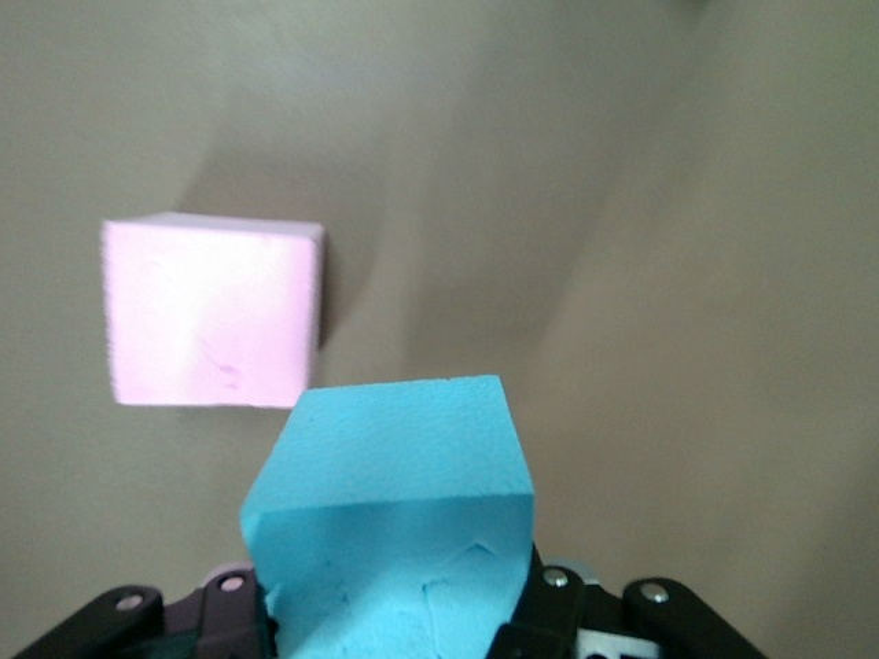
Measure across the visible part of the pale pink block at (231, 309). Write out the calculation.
True span ≈ 6.5 cm
Endpoints: (106, 307), (317, 312)
Span in the image = √((317 - 106)² + (312 - 307)²) = 211 px
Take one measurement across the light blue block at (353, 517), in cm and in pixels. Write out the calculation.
True span ≈ 5.8 cm
Endpoints: (241, 517), (532, 517)
Span in the image = 532 - 241 = 291 px
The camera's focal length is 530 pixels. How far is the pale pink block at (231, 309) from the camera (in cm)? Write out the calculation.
Distance = focal length × true span / span in the image = 530 × 6.5 / 211 = 16.3 cm
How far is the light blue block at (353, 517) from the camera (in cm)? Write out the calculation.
Distance = focal length × true span / span in the image = 530 × 5.8 / 291 = 10.6 cm
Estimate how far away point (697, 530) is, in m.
0.31
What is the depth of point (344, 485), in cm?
11.1
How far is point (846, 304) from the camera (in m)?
0.28
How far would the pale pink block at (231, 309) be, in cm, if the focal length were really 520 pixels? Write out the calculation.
Distance = focal length × true span / span in the image = 520 × 6.5 / 211 = 16.0 cm
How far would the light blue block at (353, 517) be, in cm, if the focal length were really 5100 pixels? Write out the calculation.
Distance = focal length × true span / span in the image = 5100 × 5.8 / 291 = 101.6 cm
